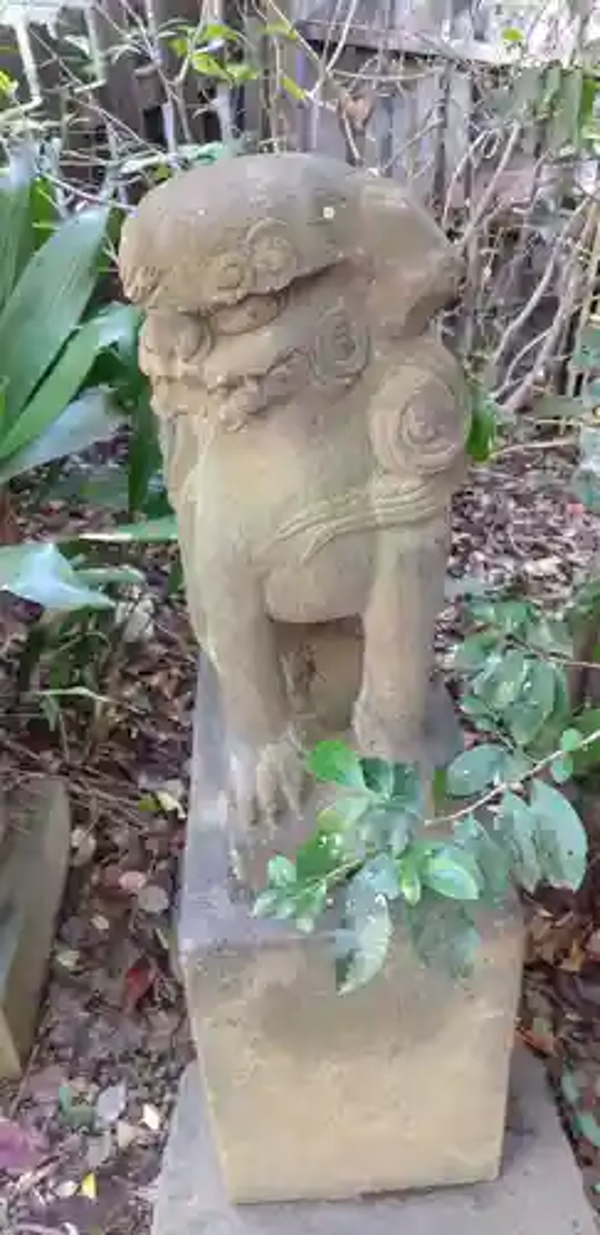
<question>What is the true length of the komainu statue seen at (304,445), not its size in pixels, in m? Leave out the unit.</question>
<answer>0.52</answer>
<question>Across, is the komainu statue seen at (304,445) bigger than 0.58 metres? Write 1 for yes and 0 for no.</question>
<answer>0</answer>
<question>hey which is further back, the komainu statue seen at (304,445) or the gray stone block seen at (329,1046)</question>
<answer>gray stone block</answer>
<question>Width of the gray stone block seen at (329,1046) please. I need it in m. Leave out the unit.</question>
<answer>0.36</answer>
